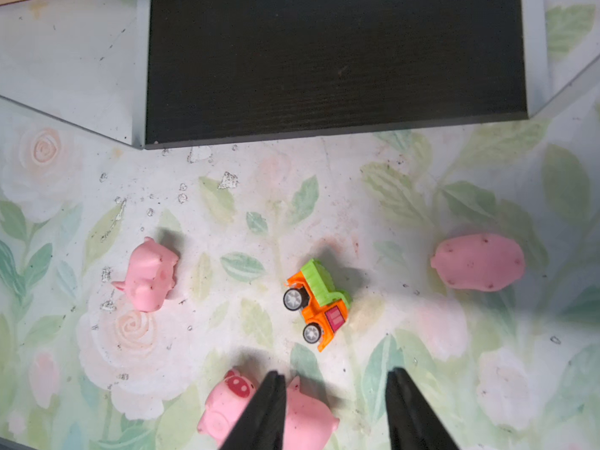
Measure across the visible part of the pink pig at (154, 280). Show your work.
Actual size ≈ 3.3 cm
Edge pixels: (129, 263), (169, 290)
Apparent size = √((169 - 129)² + (290 - 263)²) = 48 px
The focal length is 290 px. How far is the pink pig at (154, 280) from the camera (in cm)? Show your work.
Depth = focal length · actual size / apparent size = 290 · 3.3 / 48 = 19.9 cm
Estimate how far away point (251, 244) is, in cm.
21.8
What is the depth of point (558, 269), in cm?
17.6
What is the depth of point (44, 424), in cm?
24.4
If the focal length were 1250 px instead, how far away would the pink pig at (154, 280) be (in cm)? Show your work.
Depth = focal length · actual size / apparent size = 1250 · 3.3 / 48 = 85.9 cm
